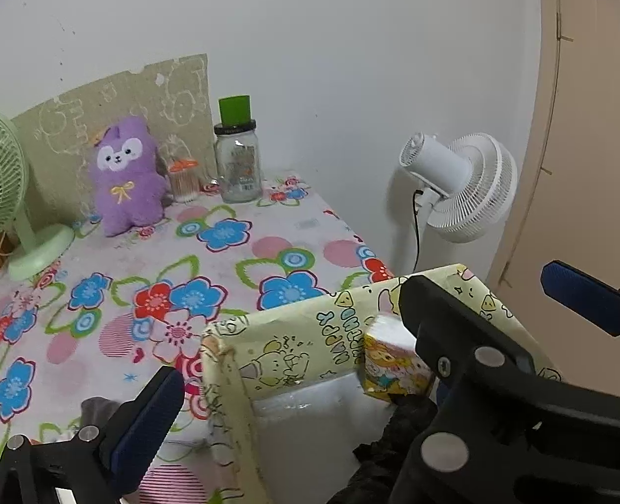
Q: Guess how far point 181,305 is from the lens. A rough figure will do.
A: 33 cm
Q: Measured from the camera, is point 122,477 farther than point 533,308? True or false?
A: False
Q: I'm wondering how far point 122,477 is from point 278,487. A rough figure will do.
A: 15 cm
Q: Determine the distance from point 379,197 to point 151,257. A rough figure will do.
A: 63 cm
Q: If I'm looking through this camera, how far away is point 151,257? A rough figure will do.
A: 41 cm
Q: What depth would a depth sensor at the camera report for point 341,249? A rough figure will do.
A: 41 cm
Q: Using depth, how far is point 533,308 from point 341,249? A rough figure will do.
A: 109 cm
